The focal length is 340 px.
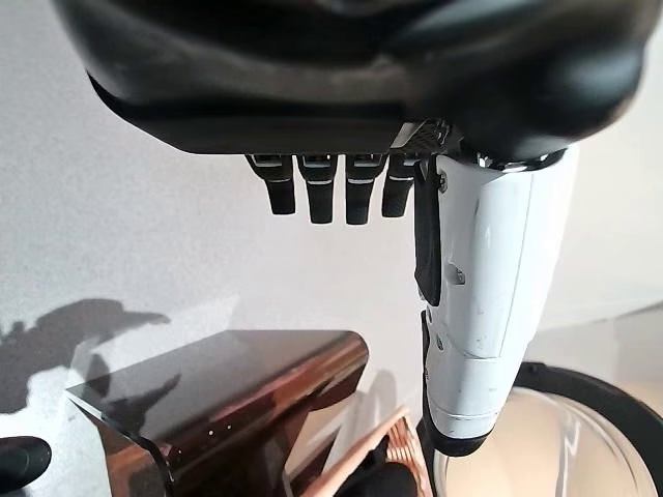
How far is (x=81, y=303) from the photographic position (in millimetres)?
520

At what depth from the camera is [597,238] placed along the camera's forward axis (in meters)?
1.38

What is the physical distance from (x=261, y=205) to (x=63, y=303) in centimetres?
43.1

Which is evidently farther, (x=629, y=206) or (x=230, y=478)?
(x=629, y=206)

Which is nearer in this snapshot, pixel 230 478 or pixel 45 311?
pixel 230 478

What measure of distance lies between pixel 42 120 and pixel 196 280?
36.5 centimetres

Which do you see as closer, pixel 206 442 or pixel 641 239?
pixel 206 442

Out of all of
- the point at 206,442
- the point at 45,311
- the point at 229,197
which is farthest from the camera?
the point at 229,197

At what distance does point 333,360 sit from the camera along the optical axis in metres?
0.38

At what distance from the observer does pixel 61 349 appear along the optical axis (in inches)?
19.23

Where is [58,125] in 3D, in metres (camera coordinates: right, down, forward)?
(-0.483, -0.202, 0.569)

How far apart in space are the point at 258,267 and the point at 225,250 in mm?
86

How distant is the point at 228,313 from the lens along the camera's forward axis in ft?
2.24

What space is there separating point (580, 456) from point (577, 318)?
1.25 meters

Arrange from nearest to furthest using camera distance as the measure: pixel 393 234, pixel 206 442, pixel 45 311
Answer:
pixel 206 442 < pixel 45 311 < pixel 393 234

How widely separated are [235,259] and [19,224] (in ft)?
1.15

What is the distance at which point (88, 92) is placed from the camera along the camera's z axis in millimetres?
620

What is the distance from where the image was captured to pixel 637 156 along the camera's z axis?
1.24 metres

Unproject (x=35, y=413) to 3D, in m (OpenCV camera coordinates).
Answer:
(-0.416, 0.232, 0.452)

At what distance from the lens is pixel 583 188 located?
1326mm

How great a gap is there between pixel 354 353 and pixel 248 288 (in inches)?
15.33

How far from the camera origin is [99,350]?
1.704ft

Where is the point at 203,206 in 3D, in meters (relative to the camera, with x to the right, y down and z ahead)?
(-0.293, -0.079, 0.715)
